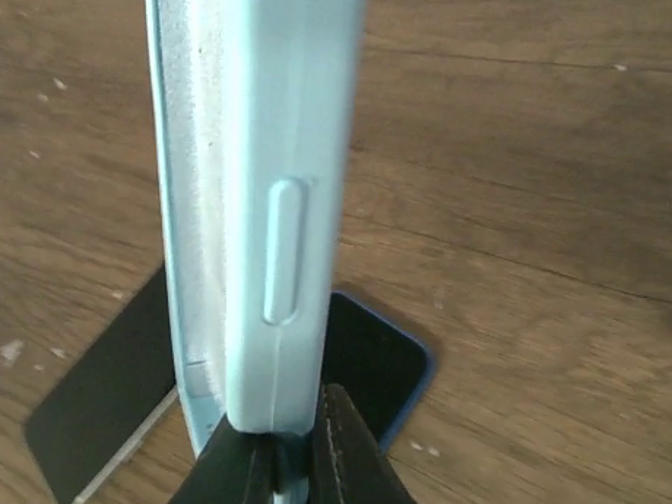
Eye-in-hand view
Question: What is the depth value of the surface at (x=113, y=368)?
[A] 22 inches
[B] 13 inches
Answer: B

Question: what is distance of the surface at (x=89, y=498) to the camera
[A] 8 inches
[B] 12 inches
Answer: B

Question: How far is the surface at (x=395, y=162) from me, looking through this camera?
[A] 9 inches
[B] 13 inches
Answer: B

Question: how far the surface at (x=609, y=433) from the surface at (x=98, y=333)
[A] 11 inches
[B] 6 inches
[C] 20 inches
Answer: A

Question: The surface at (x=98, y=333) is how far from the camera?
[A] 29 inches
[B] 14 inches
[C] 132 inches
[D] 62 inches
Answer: B

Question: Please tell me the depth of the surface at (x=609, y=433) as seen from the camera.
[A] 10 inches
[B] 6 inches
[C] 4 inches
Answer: A

